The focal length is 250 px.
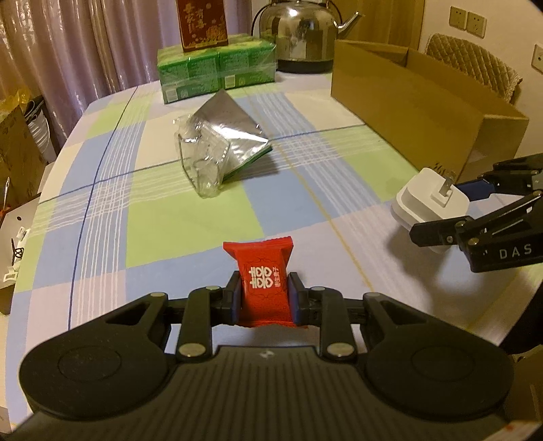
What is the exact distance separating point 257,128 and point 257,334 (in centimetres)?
23.7

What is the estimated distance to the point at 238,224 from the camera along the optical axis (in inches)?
10.31

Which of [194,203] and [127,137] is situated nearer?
[194,203]

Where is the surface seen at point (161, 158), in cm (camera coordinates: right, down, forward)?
(-15.9, -8.7, 34.6)

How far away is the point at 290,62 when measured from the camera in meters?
0.56

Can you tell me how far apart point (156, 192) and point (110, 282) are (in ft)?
0.42

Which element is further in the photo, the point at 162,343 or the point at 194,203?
the point at 194,203

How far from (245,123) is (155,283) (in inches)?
8.56

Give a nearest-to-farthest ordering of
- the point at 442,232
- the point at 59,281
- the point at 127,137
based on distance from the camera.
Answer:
1. the point at 442,232
2. the point at 59,281
3. the point at 127,137

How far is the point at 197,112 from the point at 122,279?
0.26 metres

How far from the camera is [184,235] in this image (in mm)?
253

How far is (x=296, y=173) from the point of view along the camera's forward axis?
0.31 metres

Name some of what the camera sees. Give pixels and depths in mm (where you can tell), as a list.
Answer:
- silver foil pouch [234,135]: 297 mm
- clear plastic wrapper [200,159]
- open cardboard box [417,105]: 270 mm
- steel kettle [299,34]: 516 mm
- red box [201,24]: 418 mm
- red candy packet [263,275]: 131 mm

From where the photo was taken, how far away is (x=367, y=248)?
23.8 centimetres

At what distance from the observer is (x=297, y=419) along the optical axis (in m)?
0.04

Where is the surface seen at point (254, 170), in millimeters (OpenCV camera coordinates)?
(-18, -59, 319)

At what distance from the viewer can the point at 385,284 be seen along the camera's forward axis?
0.690ft

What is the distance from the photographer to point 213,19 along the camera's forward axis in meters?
0.42
